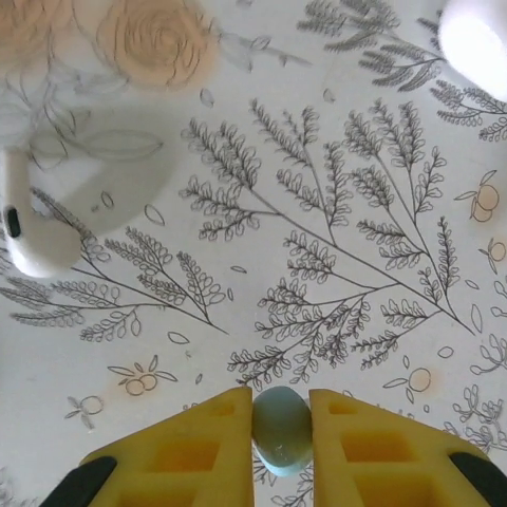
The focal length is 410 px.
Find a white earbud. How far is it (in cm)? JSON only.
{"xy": [44, 247], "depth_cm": 10.1}
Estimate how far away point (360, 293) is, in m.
0.138
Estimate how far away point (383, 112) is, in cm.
13.3
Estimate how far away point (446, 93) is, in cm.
13.8
